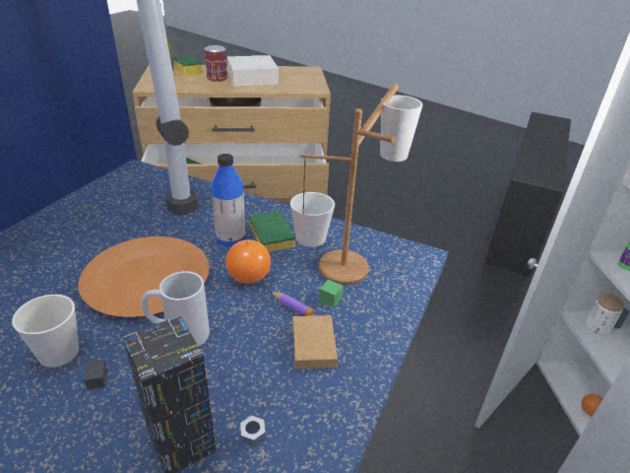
Q1. the depth at the spot at pixel (155, 368)? Give it in mm. No need to be exact.
A1. around 521 millimeters

Q2. the depth at the nut located at (255, 437)? Give it in mm. No need to be exact.
A2. around 651 millimeters

Q3. the depth at the bottle located at (227, 203)? Give it in mm. No need to be exact.
A3. around 957 millimeters

Q4. the depth at the sponge located at (272, 231)? Give it in mm. No need to be exact.
A4. around 1028 millimeters

